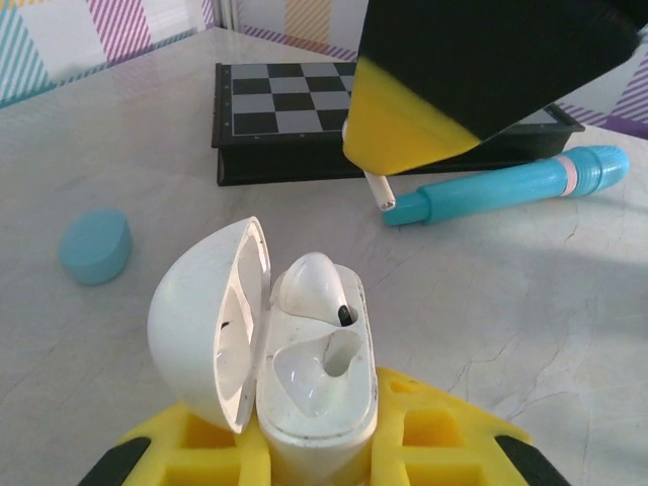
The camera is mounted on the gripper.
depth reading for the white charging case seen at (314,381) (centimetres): 6.5
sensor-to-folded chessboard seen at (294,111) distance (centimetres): 38.3
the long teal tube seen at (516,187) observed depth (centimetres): 33.5
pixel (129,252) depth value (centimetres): 29.4
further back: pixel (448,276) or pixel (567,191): pixel (567,191)
